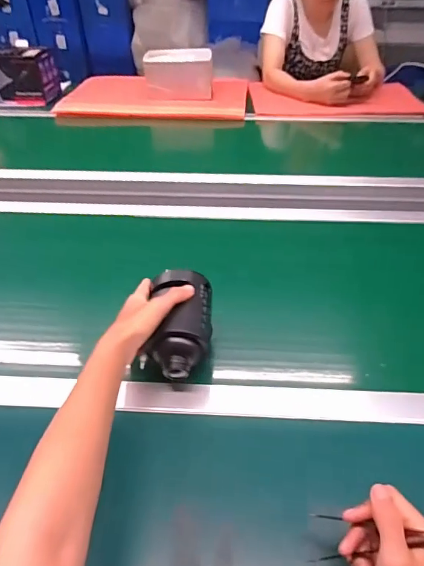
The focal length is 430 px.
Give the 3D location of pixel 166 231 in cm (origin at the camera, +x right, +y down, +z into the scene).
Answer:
(-6.9, -7.7, 66.5)

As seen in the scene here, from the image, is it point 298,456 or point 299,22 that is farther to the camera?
point 299,22

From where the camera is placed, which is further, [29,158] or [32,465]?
[29,158]

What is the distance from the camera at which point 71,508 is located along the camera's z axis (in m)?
0.278

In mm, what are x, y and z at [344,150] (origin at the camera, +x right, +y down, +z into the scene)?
(483, -477, 1569)

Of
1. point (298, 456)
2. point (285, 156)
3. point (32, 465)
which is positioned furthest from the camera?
point (285, 156)

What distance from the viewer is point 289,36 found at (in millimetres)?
1522

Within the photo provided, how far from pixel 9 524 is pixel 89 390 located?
119 mm

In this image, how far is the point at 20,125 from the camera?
139.1 centimetres

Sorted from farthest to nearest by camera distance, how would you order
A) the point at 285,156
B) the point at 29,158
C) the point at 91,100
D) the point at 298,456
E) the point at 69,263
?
the point at 285,156, the point at 29,158, the point at 91,100, the point at 69,263, the point at 298,456

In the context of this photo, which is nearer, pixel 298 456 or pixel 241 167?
pixel 298 456

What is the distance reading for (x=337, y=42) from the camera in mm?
1510

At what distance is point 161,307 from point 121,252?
21.8cm

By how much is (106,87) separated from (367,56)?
36.52 inches

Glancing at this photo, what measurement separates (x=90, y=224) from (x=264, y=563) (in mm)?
494

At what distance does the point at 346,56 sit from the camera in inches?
62.38

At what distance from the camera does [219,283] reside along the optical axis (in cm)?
68.0

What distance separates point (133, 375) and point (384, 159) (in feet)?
4.264

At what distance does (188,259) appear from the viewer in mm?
673

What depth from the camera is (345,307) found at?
681 millimetres

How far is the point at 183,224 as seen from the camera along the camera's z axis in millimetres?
668

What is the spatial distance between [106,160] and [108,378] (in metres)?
1.256

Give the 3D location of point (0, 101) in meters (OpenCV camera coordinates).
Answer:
(-0.653, -0.558, 1.393)
